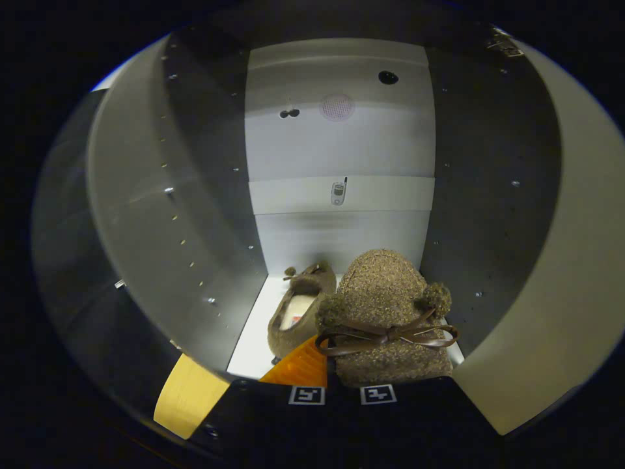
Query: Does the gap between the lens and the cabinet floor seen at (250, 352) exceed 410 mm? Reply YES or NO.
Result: NO
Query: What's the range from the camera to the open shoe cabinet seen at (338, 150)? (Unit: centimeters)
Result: 34.4
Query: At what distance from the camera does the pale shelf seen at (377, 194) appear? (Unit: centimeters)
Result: 36.8
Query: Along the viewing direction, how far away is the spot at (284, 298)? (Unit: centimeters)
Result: 33.1
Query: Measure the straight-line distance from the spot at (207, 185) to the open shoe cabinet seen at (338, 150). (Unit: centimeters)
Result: 22.3
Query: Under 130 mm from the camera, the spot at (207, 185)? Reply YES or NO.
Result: NO
